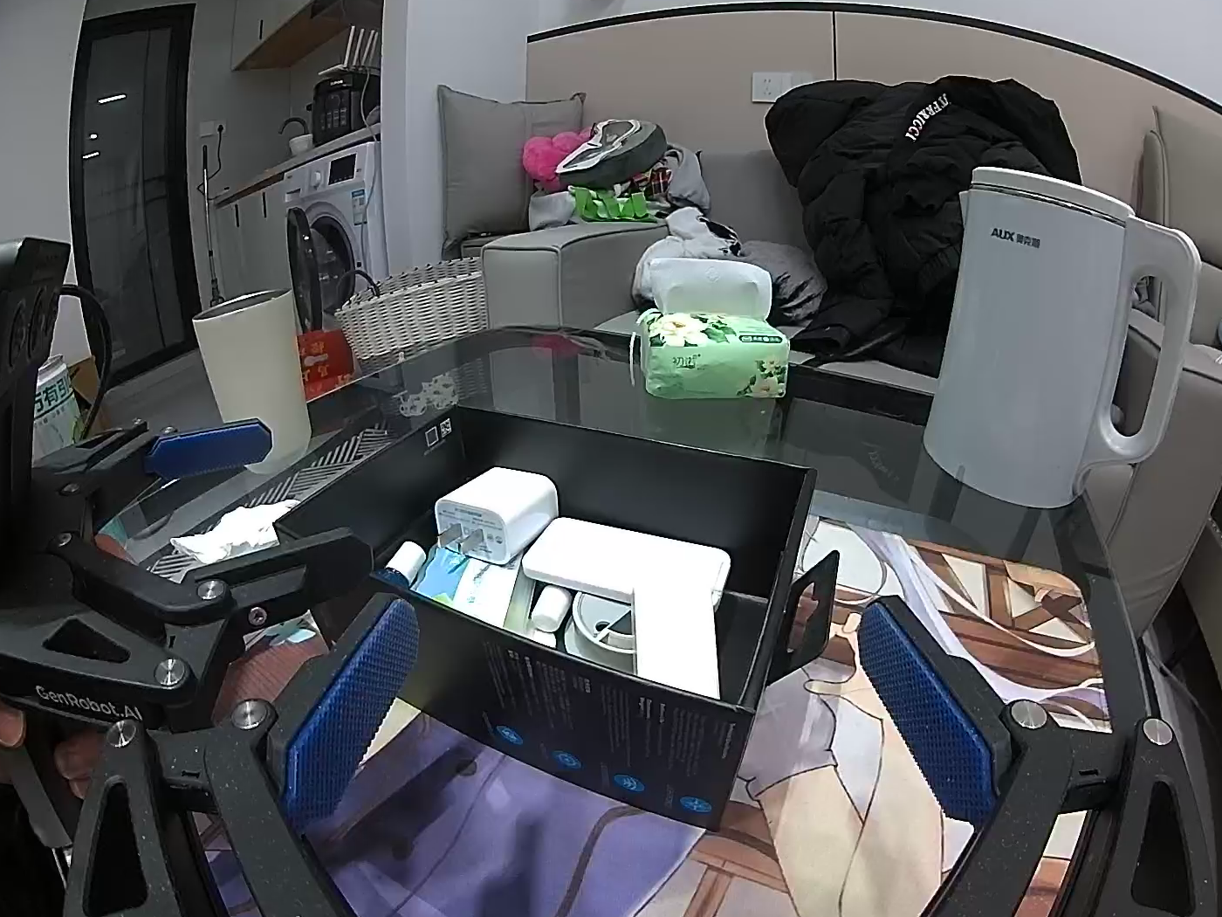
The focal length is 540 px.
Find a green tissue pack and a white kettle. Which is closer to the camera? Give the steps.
Green tissue pack: at (693, 354), depth: about 42.7 cm
White kettle: at (1057, 255), depth: about 23.7 cm
Comparison: 23.7 < 42.7
Closer to the camera: white kettle
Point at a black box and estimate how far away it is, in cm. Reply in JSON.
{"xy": [655, 748], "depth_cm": 12.5}
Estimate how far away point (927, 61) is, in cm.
95.1
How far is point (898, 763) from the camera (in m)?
0.156
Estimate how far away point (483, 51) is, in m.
1.293
